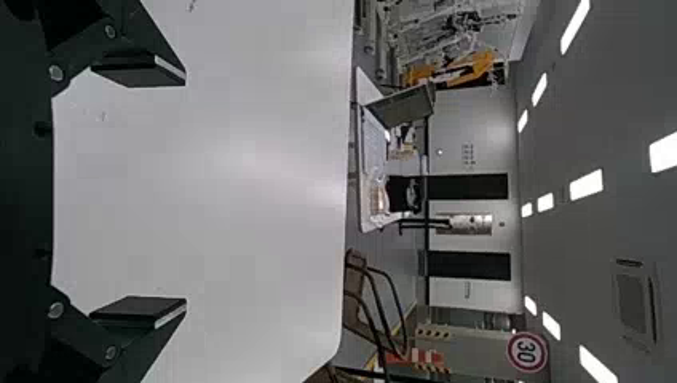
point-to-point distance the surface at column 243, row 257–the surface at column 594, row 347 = 5.7 metres
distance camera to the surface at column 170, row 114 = 0.3 metres
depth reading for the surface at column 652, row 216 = 3.2 metres
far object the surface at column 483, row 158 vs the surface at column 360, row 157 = the surface at column 483, row 158
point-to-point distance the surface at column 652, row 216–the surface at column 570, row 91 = 3.0 metres
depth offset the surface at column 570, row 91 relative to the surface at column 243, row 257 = 5.0 metres
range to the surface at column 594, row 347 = 4.5 metres
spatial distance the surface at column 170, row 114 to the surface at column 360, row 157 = 1.0 metres
